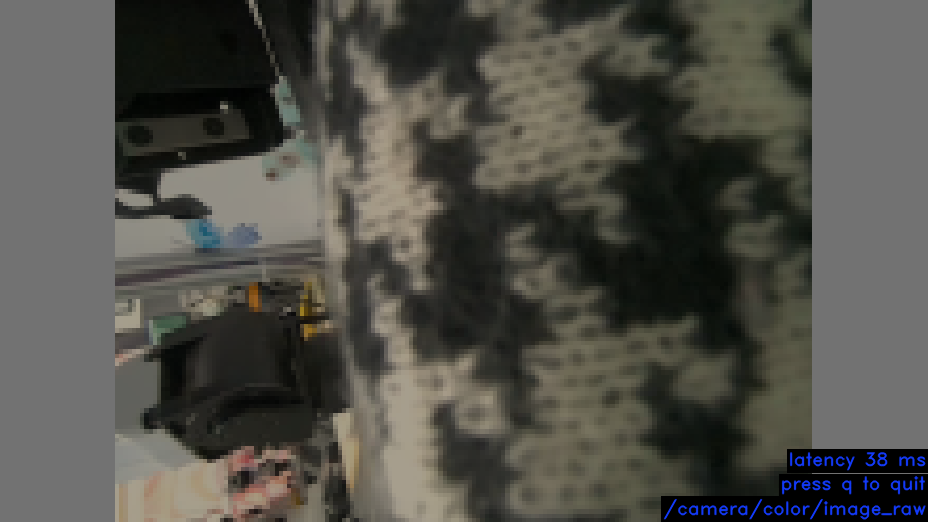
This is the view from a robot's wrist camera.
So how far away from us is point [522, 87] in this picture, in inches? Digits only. 1.9
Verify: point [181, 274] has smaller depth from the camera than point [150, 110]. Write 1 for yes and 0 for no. 0
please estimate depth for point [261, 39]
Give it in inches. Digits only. 5.6
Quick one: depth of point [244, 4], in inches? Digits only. 5.4
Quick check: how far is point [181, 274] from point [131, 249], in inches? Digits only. 2.2
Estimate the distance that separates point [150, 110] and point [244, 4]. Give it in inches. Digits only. 1.5
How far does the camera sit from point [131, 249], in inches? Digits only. 24.2
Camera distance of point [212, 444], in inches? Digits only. 12.3
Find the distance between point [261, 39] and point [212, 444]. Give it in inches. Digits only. 10.3
